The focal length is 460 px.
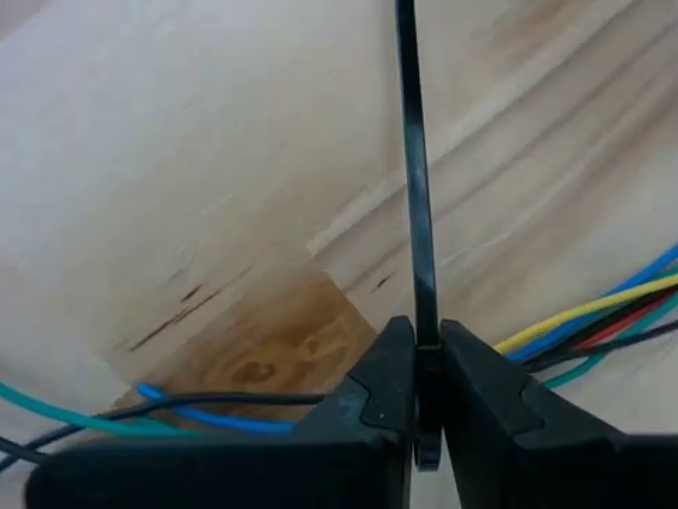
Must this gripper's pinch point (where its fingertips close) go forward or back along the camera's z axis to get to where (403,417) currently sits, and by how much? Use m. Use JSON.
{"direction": "back", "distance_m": 0.046}

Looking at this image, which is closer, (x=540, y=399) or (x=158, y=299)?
(x=540, y=399)

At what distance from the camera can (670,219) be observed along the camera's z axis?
0.414ft

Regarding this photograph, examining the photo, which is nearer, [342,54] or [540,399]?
[540,399]

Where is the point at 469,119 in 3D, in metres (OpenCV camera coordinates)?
(0.035, -0.037, 0.121)

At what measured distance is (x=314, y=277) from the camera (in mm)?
122

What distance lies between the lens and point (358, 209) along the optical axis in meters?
0.122

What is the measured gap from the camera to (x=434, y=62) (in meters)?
0.119

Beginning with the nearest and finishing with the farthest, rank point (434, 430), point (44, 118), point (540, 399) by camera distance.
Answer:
point (540, 399) → point (434, 430) → point (44, 118)

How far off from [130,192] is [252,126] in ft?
0.111

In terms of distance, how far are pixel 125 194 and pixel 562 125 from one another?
11.7 cm

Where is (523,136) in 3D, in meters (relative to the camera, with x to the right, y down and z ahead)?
(0.051, -0.033, 0.122)

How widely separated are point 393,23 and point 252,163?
5.2 centimetres

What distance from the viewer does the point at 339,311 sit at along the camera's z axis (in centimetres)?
12.3

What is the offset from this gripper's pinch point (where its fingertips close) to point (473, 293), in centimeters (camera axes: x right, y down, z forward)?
(1.7, -0.9, 1.7)

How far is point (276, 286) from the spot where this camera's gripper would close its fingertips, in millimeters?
41

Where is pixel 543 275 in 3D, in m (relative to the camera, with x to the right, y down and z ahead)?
(0.058, 0.006, 0.126)

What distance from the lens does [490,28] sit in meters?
0.119

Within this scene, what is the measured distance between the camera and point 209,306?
121mm

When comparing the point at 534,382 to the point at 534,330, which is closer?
the point at 534,382

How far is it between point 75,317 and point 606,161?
0.148m

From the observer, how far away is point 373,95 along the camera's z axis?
11.9cm

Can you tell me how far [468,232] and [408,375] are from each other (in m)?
0.061

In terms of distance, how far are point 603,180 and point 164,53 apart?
0.399ft

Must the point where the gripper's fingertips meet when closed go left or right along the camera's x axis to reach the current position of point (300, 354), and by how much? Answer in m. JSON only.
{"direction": "left", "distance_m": 0.031}

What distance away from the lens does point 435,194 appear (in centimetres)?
12.2

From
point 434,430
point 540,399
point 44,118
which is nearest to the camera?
point 540,399
